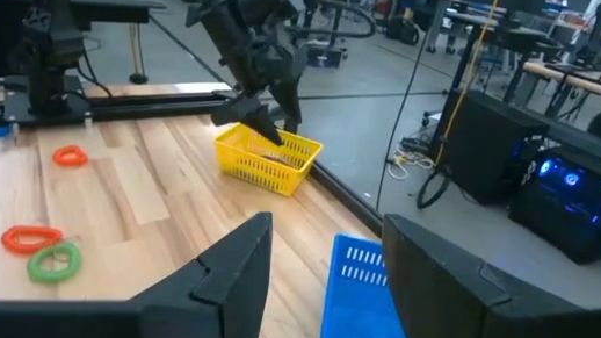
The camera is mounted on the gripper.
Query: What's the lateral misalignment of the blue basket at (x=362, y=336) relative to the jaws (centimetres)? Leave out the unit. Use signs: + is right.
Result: 5.5
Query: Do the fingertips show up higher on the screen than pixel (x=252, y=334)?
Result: yes
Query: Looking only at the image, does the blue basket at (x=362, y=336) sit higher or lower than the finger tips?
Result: lower
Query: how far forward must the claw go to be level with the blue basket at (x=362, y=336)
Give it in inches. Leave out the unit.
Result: 8.0
